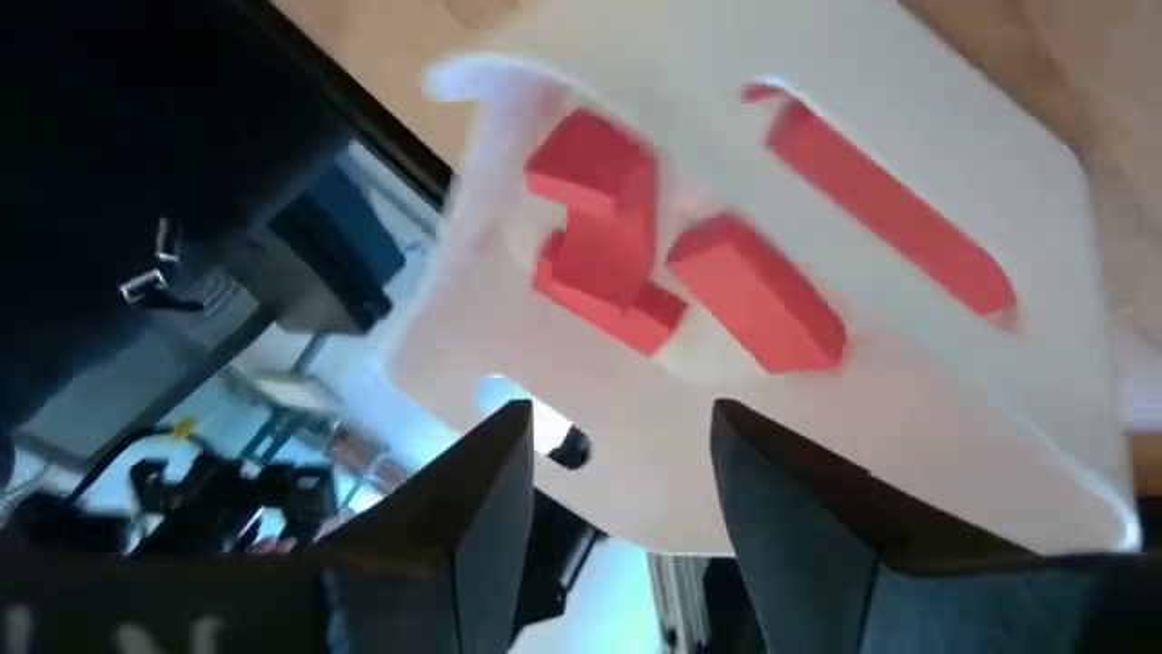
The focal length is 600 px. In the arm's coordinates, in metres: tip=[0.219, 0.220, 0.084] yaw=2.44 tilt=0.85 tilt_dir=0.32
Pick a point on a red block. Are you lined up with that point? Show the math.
Red block: pixel (736, 273)
Spot straight below the gripper: (810, 117)
Offset right in the picture ≈ -0.001 m
Offset up in the picture ≈ -0.048 m
Picture right, in the arm's axes = (cos(yaw), sin(yaw)) = (cos(2.44), sin(2.44)) = (-0.764, 0.645)
Picture up, in the arm's axes = (-sin(yaw), cos(yaw)) = (-0.645, -0.764)
Move = offset right × picture right + offset up × picture up = -0.001 × (-0.764, 0.645) + (-0.048) × (-0.645, -0.764) = (0.032, 0.036) m
Goal = tip + move = (0.219, 0.220) + (0.032, 0.036) = (0.251, 0.256) m
Length of the move = √(0.032² + 0.036²) = 0.048 m
Lined up (within 0.02 m)? 0.048 ≥ 0.02, so no
